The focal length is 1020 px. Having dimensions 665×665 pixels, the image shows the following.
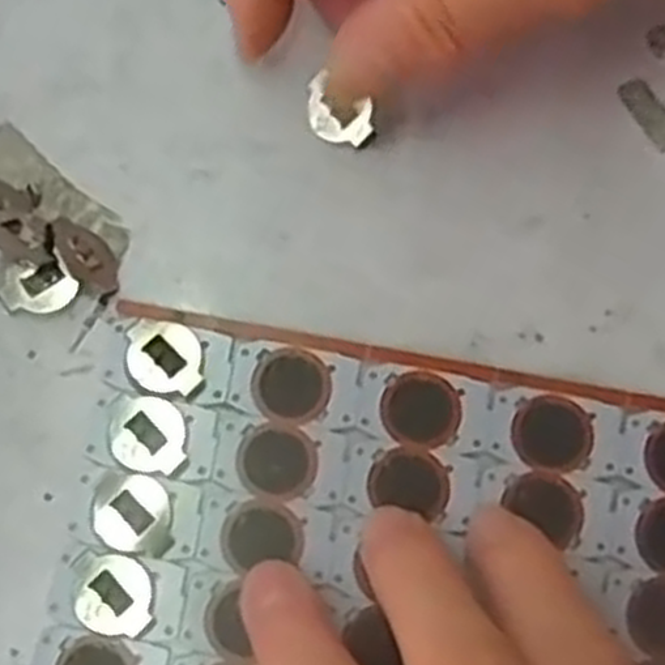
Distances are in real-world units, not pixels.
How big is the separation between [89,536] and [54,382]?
0.126ft

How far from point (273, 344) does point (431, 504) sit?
52mm

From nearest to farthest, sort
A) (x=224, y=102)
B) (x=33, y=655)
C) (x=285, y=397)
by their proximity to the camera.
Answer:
(x=33, y=655), (x=285, y=397), (x=224, y=102)

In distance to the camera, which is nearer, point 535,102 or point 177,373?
point 177,373

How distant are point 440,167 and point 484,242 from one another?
2.2cm

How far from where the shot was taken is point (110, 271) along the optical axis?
241mm

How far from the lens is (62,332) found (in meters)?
0.24

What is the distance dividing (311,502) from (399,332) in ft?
0.15

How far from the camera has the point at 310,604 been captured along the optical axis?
0.21 meters

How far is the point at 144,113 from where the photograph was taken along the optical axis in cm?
26.1

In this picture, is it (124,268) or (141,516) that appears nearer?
(141,516)

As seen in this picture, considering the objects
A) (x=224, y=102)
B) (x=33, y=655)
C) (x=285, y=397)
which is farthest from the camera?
(x=224, y=102)

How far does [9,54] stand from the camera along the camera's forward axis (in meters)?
0.26

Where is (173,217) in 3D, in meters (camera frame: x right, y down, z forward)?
(-0.039, -0.028, 0.252)

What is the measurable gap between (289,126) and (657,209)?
92 mm

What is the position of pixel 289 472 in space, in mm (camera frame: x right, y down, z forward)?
(-10, 32, 232)

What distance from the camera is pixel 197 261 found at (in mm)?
247

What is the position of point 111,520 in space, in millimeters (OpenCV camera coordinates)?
(-49, 42, 221)

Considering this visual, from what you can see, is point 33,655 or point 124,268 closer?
point 33,655

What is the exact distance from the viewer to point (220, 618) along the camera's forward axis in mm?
222

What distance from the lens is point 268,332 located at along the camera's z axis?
241 millimetres

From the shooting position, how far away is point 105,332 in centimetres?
23.9

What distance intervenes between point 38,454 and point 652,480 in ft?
0.46
